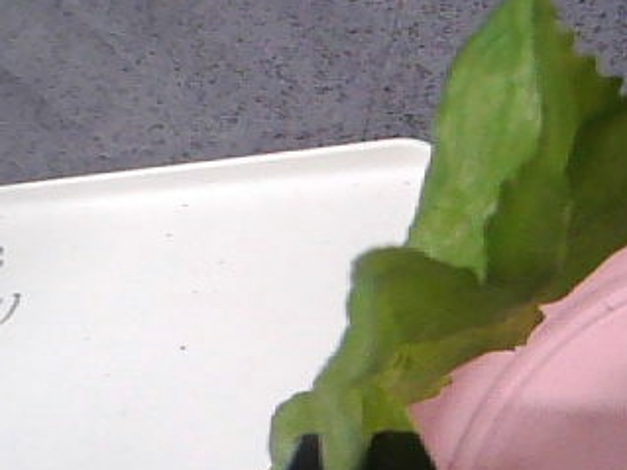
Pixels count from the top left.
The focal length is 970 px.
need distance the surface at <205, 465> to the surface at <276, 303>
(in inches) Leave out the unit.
2.5
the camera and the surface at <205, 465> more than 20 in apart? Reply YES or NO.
NO
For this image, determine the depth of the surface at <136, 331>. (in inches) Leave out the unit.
15.5
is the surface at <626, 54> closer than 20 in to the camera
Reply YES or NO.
YES
